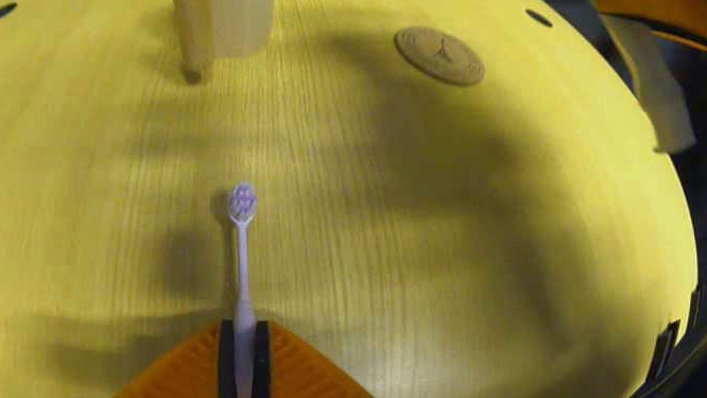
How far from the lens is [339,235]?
0.595 ft

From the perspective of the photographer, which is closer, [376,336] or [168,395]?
[168,395]

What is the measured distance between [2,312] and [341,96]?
27.3 cm

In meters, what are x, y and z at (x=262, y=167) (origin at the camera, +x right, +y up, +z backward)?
(-0.052, 0.021, -0.189)

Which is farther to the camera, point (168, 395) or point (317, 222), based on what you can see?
point (317, 222)

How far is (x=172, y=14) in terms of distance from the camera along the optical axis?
245 mm

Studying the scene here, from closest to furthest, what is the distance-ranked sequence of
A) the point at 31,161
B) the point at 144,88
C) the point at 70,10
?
1. the point at 31,161
2. the point at 144,88
3. the point at 70,10

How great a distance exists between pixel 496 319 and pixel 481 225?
0.222ft

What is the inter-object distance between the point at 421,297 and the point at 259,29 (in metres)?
0.235

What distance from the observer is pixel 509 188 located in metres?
0.234

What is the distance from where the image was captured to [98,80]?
188 mm

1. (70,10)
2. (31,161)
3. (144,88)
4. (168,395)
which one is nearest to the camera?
(168,395)

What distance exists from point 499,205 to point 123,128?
0.258 metres

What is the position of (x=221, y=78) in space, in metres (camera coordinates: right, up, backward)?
(-0.091, 0.100, -0.216)

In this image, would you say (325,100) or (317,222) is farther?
(325,100)

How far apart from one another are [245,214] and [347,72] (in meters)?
0.157

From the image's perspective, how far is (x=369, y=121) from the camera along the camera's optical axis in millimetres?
228

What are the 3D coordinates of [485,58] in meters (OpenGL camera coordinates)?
(0.154, 0.161, -0.320)

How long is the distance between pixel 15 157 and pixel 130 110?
9.4 cm

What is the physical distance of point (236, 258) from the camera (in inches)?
6.30

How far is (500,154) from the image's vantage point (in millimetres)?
248

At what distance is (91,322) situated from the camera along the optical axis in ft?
0.395

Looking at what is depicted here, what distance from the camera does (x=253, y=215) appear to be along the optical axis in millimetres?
167
